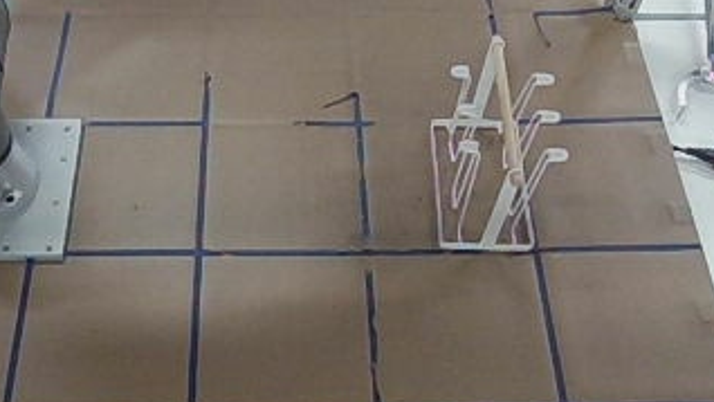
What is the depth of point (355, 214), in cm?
121.0
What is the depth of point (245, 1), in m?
1.433
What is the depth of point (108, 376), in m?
1.089
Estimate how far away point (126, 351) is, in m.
1.107
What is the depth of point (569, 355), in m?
1.093
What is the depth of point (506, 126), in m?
1.055
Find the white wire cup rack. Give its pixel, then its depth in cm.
(490, 165), 123.7 cm
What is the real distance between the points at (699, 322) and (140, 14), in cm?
100.0
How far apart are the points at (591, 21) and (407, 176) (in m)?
0.464
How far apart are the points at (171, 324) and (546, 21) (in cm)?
82.7
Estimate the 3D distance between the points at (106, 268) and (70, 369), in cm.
16.1
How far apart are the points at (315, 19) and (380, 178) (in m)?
0.349
